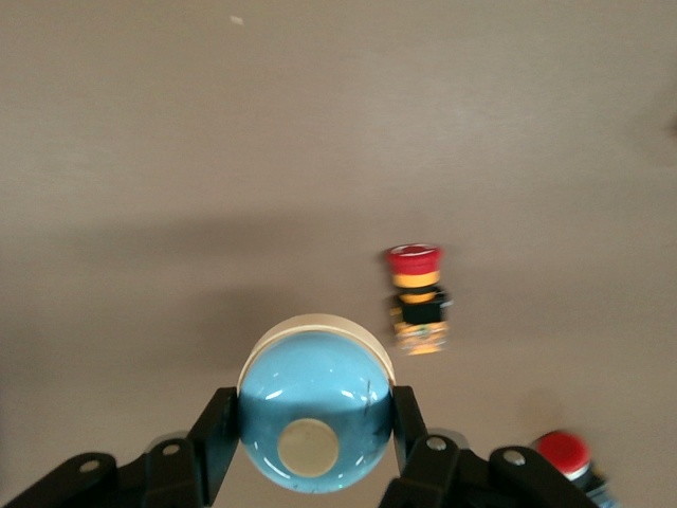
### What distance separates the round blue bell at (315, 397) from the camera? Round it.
5 inches

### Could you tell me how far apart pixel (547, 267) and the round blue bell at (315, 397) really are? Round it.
10 inches

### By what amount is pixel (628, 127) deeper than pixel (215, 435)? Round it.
7 inches

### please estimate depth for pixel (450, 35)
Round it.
11 inches

